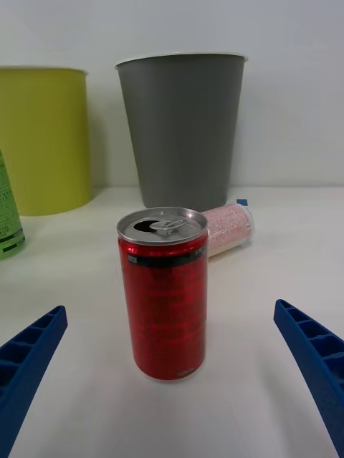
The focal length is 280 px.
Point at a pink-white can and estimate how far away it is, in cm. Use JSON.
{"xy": [227, 227], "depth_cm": 31.5}
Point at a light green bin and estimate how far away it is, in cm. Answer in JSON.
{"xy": [45, 139], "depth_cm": 44.1}
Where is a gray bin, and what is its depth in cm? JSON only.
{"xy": [183, 129], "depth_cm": 40.4}
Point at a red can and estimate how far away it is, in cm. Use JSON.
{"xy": [165, 297], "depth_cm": 15.1}
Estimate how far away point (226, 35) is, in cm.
49.5
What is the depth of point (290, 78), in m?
0.509
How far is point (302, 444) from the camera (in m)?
0.149
